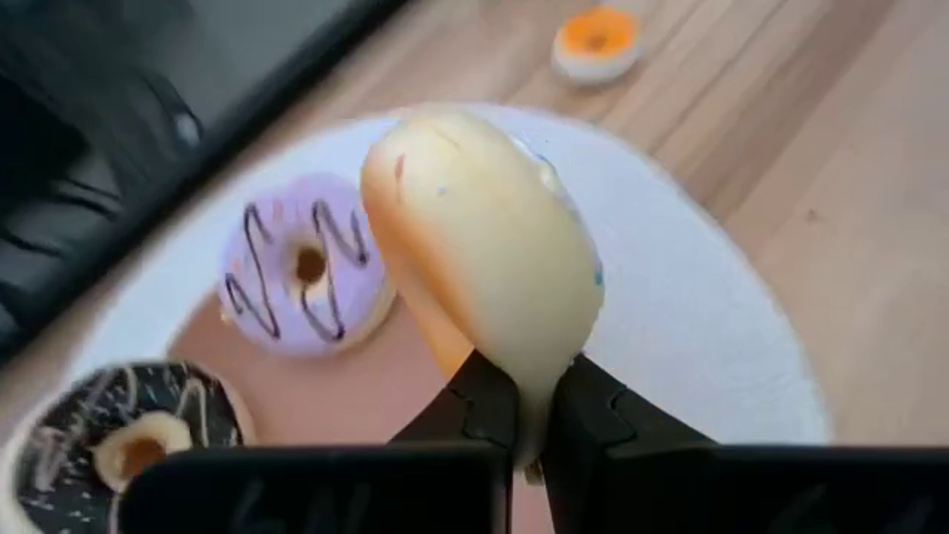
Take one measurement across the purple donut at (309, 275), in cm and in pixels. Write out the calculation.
Actual size: about 7.6 cm
Edge pixels: (271, 193), (327, 355)
Apparent size = sqrt((327 - 271)^2 + (355 - 193)^2) = 171 px
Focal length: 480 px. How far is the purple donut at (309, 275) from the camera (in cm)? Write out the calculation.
Depth = focal length * actual size / apparent size = 480 * 7.6 / 171 = 21.3 cm
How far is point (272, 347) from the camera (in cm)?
21.4
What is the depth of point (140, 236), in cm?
30.7
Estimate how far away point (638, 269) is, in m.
0.219
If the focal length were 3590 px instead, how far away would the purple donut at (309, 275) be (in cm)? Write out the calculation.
Depth = focal length * actual size / apparent size = 3590 * 7.6 / 171 = 159.6 cm
